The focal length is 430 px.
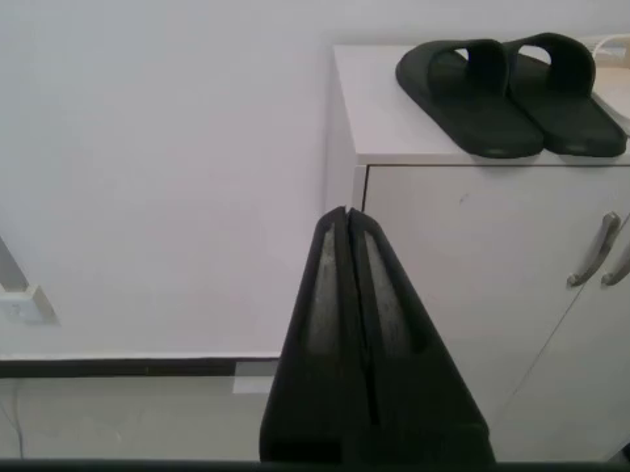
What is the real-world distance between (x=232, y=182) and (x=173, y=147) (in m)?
0.11

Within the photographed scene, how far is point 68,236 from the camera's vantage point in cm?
78.9

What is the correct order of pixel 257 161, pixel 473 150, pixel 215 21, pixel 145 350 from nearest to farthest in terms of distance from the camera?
pixel 473 150, pixel 215 21, pixel 257 161, pixel 145 350

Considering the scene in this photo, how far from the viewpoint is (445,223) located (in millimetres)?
422

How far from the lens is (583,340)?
583 mm

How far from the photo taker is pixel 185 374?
3.542 feet

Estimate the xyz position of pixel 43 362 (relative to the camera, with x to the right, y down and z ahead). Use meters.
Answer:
(-0.658, 0.307, 1.021)

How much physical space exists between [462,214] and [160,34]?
0.47m

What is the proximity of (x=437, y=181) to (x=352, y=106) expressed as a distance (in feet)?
0.39

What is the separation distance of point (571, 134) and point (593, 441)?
0.73 metres

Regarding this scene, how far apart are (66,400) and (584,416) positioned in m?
1.12

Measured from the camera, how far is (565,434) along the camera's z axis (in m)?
0.80

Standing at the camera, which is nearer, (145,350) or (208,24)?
(208,24)

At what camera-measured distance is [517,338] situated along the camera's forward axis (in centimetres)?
56.7

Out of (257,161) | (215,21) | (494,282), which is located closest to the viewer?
(494,282)

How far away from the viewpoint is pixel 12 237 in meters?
0.78

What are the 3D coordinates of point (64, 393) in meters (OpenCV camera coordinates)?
(-0.617, 0.390, 1.037)

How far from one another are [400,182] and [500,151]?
8.6 cm

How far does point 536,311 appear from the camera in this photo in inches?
20.89

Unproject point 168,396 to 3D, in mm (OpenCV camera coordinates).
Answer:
(-365, 399, 1052)

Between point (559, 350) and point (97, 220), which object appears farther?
point (97, 220)

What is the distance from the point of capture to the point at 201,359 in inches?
41.29

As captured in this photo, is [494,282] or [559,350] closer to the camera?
[494,282]
